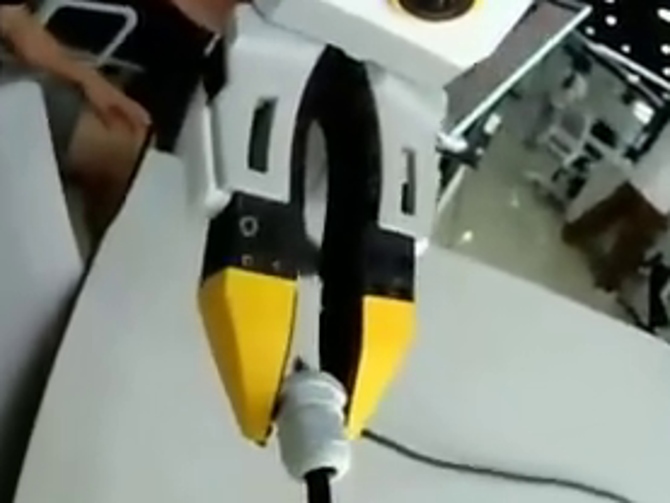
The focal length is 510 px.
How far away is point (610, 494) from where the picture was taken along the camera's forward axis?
0.451 meters

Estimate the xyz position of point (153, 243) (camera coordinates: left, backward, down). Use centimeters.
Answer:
(16.5, -44.8, -0.9)

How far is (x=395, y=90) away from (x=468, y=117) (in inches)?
17.71

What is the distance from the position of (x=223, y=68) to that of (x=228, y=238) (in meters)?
0.054

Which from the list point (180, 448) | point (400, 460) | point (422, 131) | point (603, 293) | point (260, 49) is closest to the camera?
point (260, 49)

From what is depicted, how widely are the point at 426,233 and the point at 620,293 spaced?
12.670 feet

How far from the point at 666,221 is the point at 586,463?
11.515 ft

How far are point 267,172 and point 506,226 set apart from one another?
3.511 meters

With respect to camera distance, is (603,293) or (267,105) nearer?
(267,105)

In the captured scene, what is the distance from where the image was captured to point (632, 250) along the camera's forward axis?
332.6 centimetres

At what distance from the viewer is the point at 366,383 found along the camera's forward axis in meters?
0.150

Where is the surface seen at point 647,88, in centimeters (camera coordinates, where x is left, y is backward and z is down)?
(-330.2, -452.7, -178.8)

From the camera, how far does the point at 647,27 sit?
14.354ft

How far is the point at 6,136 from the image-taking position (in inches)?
10.54

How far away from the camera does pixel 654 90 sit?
448.7 centimetres

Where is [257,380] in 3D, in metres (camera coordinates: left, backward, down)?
(0.021, -0.133, 0.035)

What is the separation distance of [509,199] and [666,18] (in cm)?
295.7

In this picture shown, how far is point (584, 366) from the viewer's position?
0.646m

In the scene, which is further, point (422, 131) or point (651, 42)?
point (651, 42)

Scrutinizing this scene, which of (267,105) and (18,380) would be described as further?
(18,380)

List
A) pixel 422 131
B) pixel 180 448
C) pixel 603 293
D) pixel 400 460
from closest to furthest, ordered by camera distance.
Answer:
pixel 422 131 < pixel 180 448 < pixel 400 460 < pixel 603 293

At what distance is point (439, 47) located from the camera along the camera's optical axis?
0.512 feet

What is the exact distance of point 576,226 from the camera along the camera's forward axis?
3.719m
